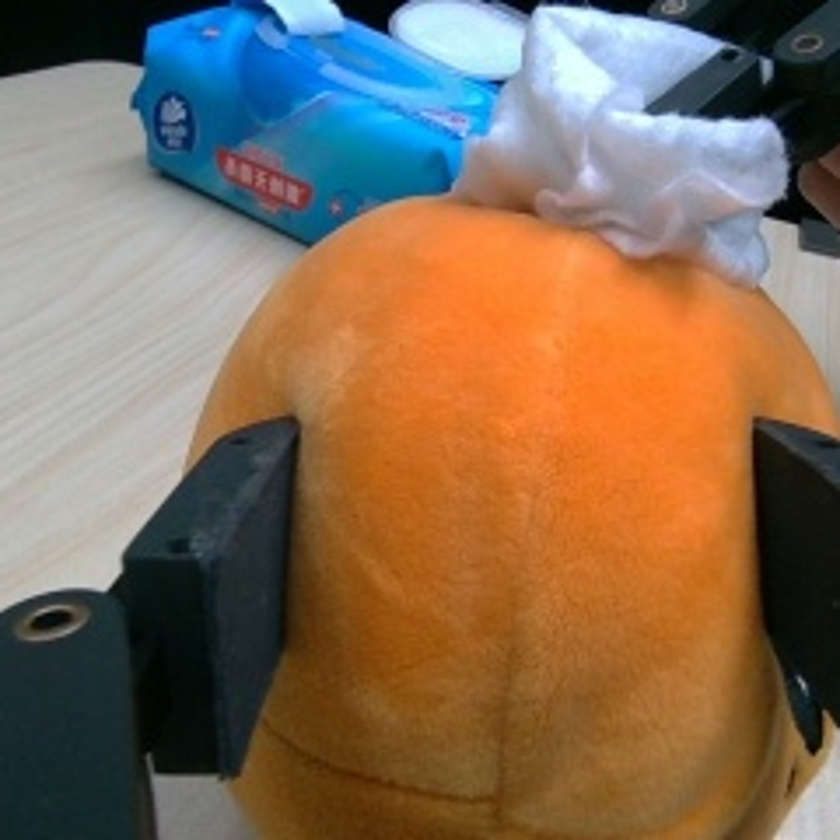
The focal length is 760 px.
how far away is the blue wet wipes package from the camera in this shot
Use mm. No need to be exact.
About 310 mm from the camera.
